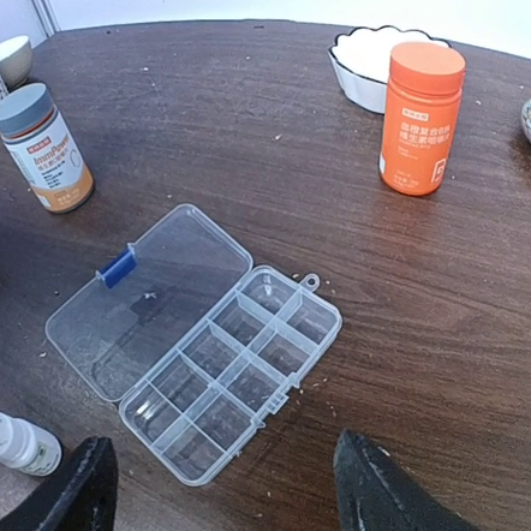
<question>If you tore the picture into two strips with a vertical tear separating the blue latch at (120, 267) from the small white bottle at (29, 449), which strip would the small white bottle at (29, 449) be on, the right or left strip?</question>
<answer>left</answer>
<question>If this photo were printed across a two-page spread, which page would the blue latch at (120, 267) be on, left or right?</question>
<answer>left</answer>
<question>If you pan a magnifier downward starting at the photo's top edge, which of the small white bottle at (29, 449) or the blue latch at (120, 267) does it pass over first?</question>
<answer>the blue latch</answer>
